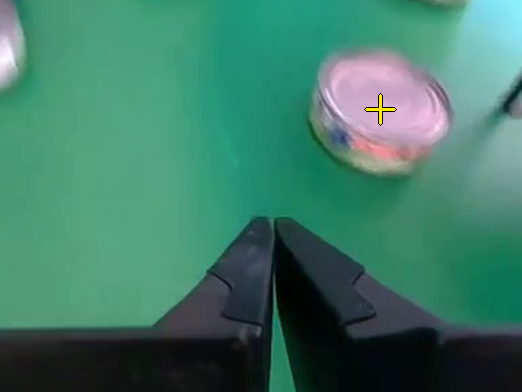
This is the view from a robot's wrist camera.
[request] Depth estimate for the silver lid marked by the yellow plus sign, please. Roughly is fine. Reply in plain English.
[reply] About 275 millimetres from the camera.
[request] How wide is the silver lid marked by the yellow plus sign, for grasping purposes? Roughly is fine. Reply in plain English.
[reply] 83 millimetres, roughly.
